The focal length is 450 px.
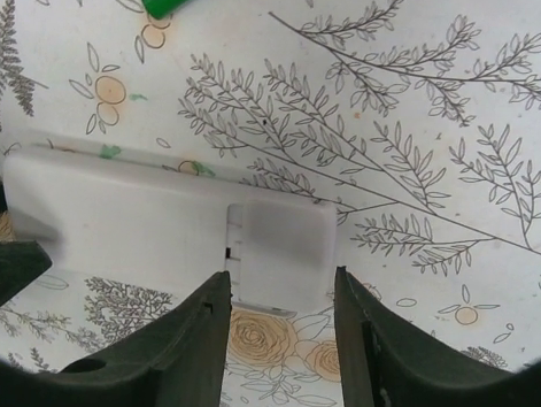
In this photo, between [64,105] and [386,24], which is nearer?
[386,24]

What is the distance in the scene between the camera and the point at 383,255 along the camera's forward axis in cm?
18.3

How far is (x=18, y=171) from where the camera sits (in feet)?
0.61

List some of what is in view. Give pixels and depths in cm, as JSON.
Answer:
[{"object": "battery cover", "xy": [281, 242], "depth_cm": 17.6}]

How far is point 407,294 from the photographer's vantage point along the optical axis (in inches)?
7.42

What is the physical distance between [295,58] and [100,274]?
0.12 metres

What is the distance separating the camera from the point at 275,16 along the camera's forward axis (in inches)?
6.11

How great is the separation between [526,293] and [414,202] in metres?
0.06

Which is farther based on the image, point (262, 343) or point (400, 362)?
point (262, 343)

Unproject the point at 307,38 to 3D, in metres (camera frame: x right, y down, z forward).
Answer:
(0.013, -0.056, 0.156)

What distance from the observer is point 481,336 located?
189 mm

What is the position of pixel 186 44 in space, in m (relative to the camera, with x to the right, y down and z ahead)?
(-0.030, -0.057, 0.166)

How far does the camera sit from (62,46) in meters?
0.18

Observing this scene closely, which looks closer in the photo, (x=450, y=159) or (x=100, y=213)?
(x=450, y=159)

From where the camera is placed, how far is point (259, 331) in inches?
8.52

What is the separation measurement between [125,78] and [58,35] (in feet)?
0.10

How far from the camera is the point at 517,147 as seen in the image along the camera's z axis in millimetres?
154

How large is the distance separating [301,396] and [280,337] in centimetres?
3.9
